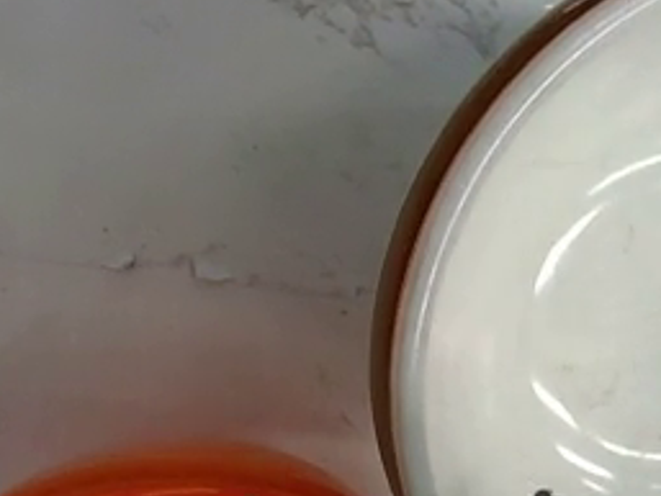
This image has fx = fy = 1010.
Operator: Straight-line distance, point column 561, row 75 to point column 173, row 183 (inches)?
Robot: approximately 3.8 inches
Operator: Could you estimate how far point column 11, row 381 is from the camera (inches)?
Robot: approximately 8.1 inches
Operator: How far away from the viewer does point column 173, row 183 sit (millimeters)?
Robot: approximately 202 millimeters
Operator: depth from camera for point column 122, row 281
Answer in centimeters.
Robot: approximately 20.4 centimeters
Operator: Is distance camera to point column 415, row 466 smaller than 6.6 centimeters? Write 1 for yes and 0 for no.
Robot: 0
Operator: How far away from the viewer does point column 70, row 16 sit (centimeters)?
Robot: approximately 19.6 centimeters
